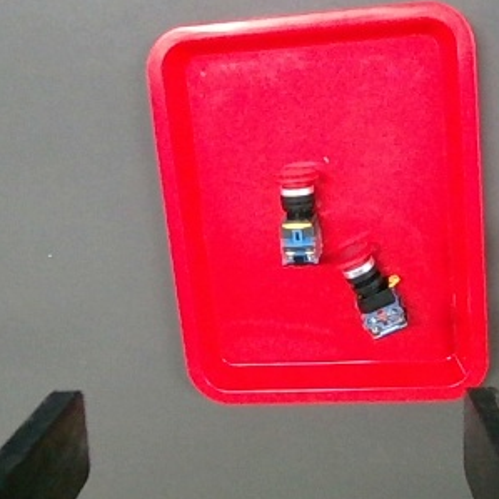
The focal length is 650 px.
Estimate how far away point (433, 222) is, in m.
0.555
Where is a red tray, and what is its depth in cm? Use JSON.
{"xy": [364, 92], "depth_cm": 54.2}
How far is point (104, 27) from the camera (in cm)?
56.1
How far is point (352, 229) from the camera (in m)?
0.566
